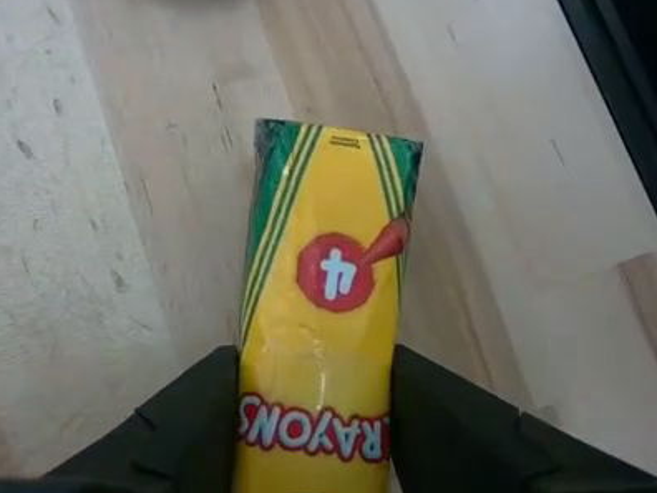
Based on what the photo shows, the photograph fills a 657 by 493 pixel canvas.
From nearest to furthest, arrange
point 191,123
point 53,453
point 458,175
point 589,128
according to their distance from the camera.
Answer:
point 53,453 → point 191,123 → point 458,175 → point 589,128

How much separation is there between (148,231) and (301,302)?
1.56 inches

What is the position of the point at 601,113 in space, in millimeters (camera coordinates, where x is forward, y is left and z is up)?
(173, -81, 40)

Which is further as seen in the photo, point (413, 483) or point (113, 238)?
point (113, 238)

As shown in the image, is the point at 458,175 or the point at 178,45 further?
the point at 458,175

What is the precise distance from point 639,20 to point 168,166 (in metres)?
0.16

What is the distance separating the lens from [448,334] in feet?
0.44

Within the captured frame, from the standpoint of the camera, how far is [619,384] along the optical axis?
149 mm

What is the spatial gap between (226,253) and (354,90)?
0.06 m

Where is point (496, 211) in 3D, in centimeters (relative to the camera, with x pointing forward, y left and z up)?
(14.9, -4.4, 0.9)

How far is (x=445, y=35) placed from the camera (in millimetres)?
159

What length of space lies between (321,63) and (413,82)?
1.05 inches

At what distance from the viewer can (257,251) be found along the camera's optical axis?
102mm

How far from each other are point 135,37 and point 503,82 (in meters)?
0.10

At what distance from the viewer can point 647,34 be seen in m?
0.18

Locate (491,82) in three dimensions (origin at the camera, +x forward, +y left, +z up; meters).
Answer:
(0.161, -0.046, 0.046)

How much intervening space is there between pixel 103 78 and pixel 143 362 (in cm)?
6.4

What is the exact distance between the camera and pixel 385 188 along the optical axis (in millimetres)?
109

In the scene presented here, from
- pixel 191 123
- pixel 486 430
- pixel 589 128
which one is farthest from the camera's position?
pixel 589 128

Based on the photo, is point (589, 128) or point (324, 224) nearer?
point (324, 224)

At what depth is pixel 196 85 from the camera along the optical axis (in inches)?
4.97

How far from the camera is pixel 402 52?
0.15 m

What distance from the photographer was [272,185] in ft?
0.34
